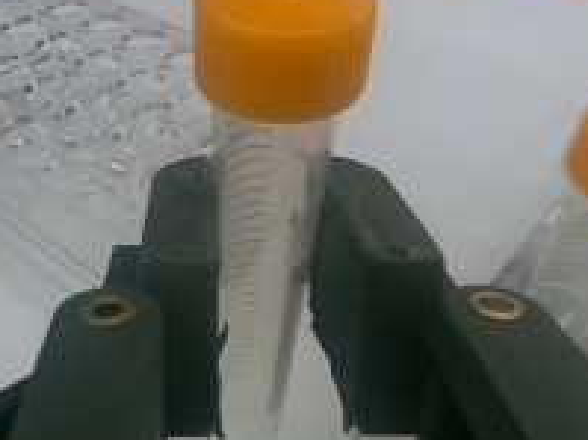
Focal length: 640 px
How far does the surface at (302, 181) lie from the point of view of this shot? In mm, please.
82 mm
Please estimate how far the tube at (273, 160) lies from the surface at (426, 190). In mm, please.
227 mm
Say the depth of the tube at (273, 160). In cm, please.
7.8 cm
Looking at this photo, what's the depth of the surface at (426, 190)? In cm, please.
29.7 cm
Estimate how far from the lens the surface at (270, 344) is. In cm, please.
10.0 cm
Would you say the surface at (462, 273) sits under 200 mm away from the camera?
no
